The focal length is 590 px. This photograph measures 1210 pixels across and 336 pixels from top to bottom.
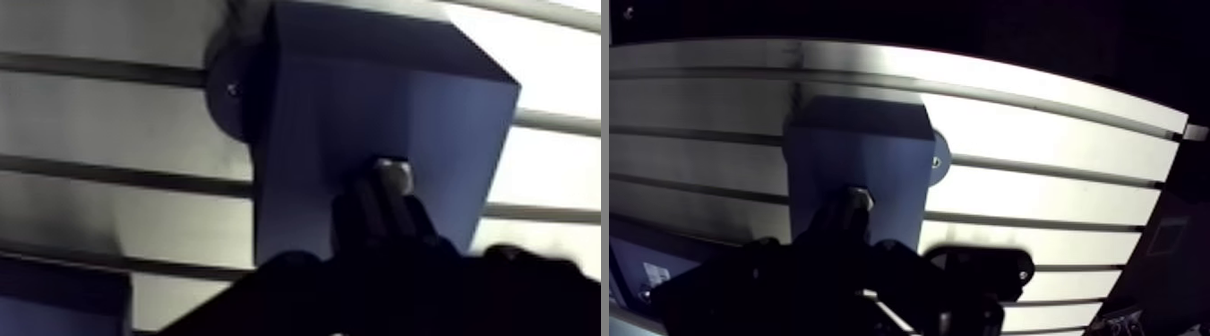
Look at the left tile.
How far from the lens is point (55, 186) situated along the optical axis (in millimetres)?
255

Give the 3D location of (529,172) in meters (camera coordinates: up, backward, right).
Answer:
(-0.003, -0.268, 0.110)

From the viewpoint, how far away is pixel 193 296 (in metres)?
0.291

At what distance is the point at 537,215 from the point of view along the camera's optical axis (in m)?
0.288

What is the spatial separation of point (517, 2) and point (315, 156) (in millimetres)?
125

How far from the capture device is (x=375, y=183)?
17.3 cm

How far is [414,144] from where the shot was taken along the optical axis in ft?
0.580

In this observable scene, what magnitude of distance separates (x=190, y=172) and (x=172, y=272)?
2.39 inches

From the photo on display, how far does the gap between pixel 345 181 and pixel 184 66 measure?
9.0 centimetres

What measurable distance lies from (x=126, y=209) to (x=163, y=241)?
0.024 m

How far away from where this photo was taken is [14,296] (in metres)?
0.247

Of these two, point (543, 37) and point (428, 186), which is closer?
point (428, 186)

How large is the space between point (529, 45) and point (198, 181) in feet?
0.522

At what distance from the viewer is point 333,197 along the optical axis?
18.4cm

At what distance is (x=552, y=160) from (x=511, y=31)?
71 mm

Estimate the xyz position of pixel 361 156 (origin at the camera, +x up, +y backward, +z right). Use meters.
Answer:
(0.003, -0.178, 0.018)

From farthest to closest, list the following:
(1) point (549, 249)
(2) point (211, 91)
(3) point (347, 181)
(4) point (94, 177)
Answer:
(1) point (549, 249), (4) point (94, 177), (2) point (211, 91), (3) point (347, 181)

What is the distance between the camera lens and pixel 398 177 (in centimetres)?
17.7

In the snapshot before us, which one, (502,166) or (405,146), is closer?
(405,146)

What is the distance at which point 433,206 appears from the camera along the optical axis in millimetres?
188

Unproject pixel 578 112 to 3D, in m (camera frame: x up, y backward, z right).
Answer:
(0.025, -0.254, 0.131)

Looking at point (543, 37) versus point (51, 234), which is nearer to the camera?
point (543, 37)

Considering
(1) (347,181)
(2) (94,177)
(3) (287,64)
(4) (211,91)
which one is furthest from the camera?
(2) (94,177)
